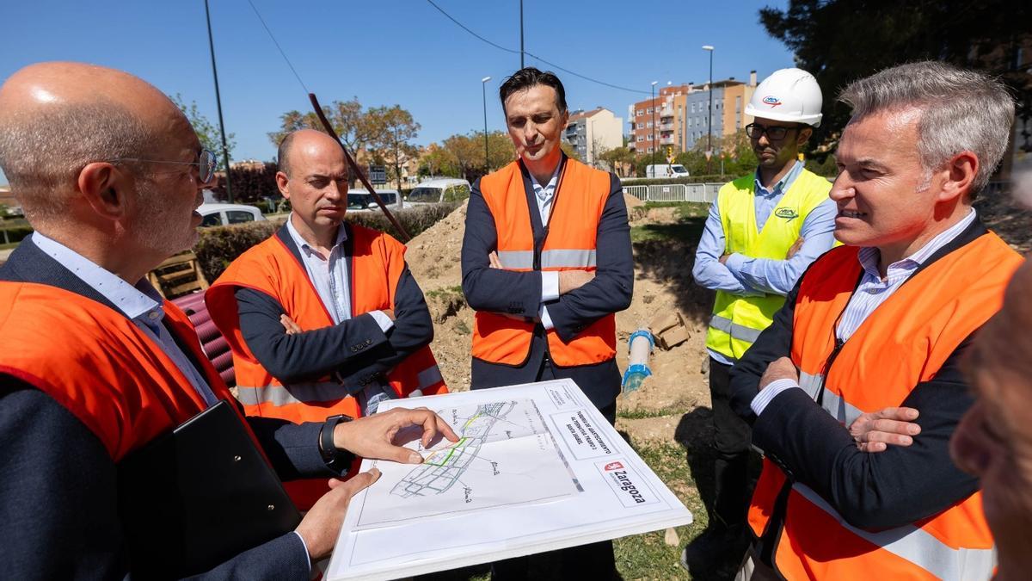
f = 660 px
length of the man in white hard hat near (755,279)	148.9 cm
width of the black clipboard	20.7 cm
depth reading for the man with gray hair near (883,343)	97.5 cm
